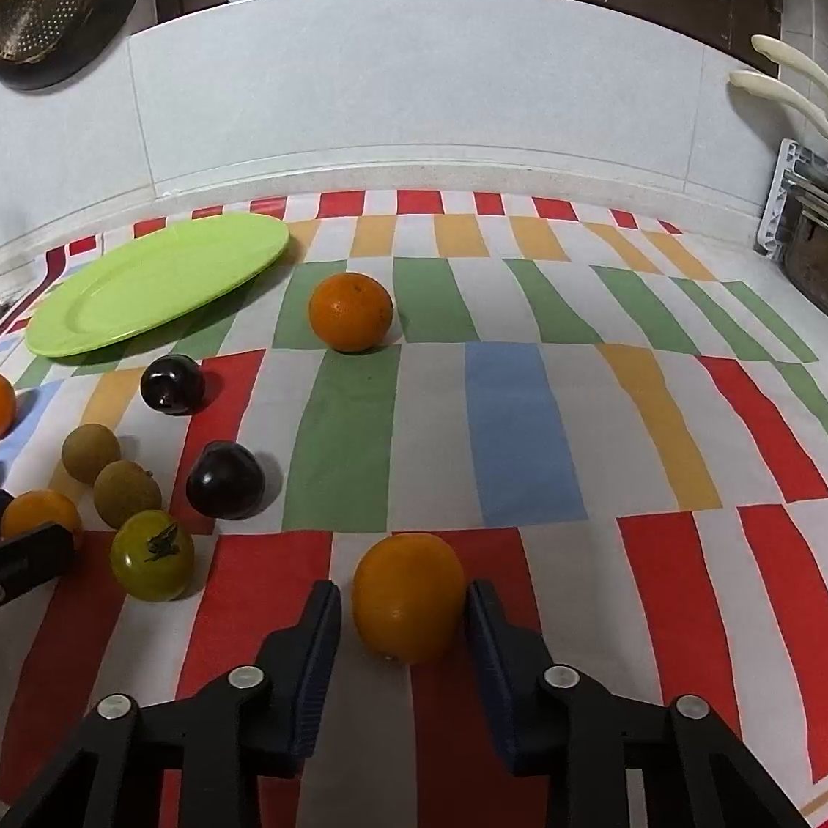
> Need to know the nearer one: the green plate or the dark fruit seen at (226,481).
the dark fruit
> In terms of depth, which comes first from the camera: the orange seen at (409,580) or the striped cloth?
the orange
> How far is the striped cloth seen at (621,431) to the orange seen at (409,580)?
4.9 in
> What would you say the width of the orange seen at (409,580) is?
1.1 in
> Q: distance between the dark fruit seen at (226,481) and the green plate seen at (161,276)?
10.0 in
